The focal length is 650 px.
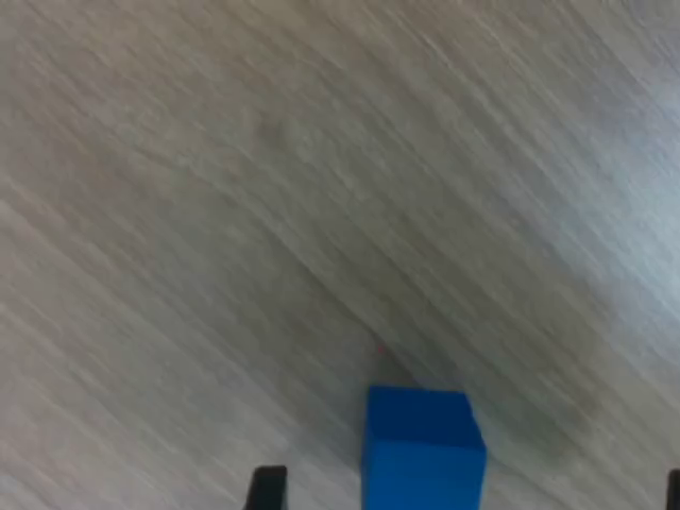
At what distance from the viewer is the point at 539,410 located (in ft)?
0.549

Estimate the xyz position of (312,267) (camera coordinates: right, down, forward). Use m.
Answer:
(-0.006, 0.002, 0.156)

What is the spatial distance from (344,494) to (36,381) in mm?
84

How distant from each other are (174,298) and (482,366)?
78mm

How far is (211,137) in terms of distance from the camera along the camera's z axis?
0.147 m

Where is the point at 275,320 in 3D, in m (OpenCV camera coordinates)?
(-0.016, 0.016, 0.160)

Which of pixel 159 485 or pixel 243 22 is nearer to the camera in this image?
pixel 243 22

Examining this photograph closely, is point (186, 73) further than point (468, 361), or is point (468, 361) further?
point (468, 361)

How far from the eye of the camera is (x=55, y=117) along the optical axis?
0.476 feet

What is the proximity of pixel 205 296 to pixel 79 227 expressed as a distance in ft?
0.108

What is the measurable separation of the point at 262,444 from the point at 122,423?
0.119ft

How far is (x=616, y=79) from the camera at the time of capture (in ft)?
0.469

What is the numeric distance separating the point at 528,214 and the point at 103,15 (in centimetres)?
10.3

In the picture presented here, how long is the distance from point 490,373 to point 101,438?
101mm

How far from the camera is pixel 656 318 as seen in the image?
16.0 centimetres

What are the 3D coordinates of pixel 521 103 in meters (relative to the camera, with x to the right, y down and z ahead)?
(0.040, -0.034, 0.145)

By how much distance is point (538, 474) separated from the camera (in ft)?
0.568

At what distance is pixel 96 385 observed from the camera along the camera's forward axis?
0.165 m

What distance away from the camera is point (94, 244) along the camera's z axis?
0.154m

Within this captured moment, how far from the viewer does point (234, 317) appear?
0.523ft
